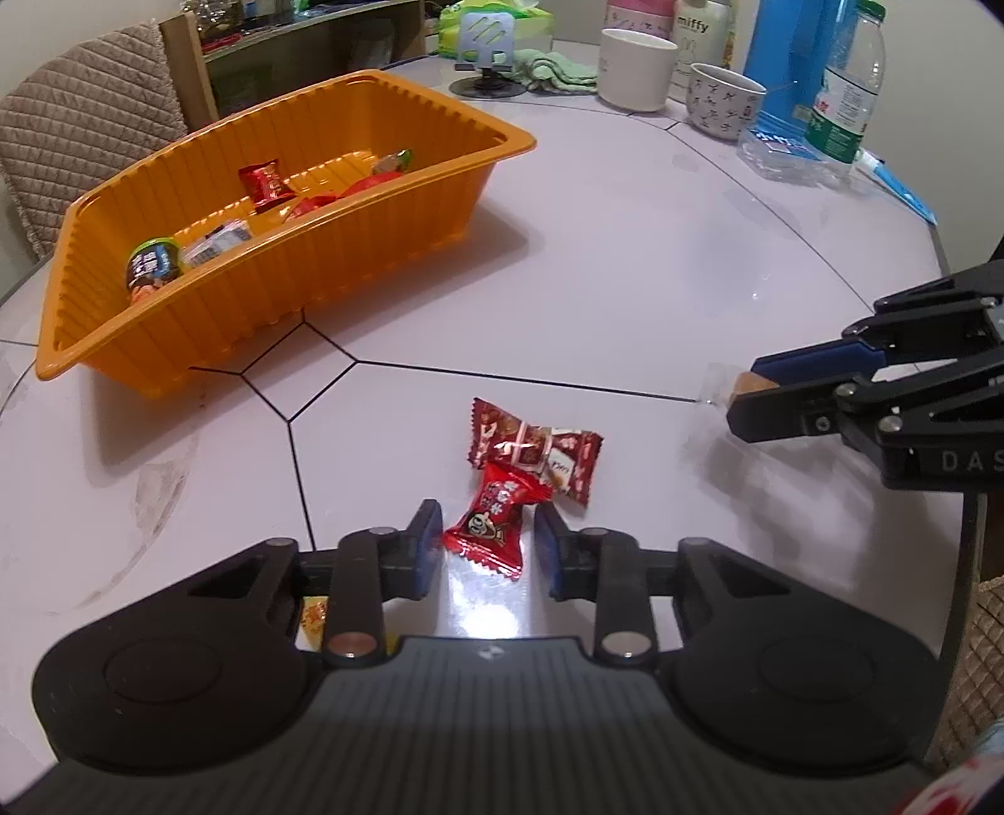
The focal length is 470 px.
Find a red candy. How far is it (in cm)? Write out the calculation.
Pixel: (486, 536)
Endpoints: (477, 563), (519, 471)
Apparent size = sqrt((519 - 477)^2 + (563 - 471)^2) = 101 px
Real size ≈ 3.7 cm
Depth = focal length * real size / apparent size = 470 * 3.7 / 101 = 17.2 cm
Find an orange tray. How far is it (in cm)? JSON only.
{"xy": [325, 134], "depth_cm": 31.9}
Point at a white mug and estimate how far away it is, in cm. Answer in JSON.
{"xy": [635, 63], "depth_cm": 37.0}
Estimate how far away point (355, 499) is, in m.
0.180
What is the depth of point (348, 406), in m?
0.205
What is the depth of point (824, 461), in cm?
19.1
